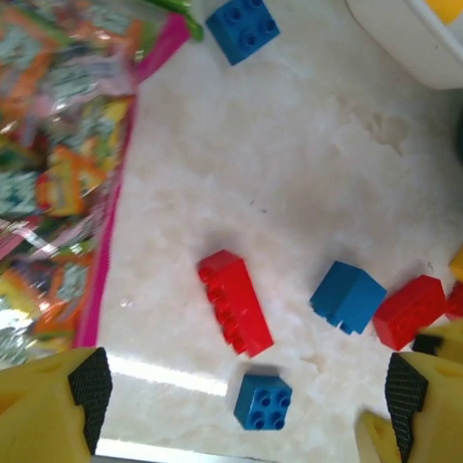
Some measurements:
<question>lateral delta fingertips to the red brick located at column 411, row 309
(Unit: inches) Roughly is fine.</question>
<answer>Right 5 in.</answer>
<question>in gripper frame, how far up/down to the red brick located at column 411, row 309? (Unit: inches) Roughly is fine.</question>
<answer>Down 5 in.</answer>
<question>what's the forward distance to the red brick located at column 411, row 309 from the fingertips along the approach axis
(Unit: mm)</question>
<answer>190 mm.</answer>
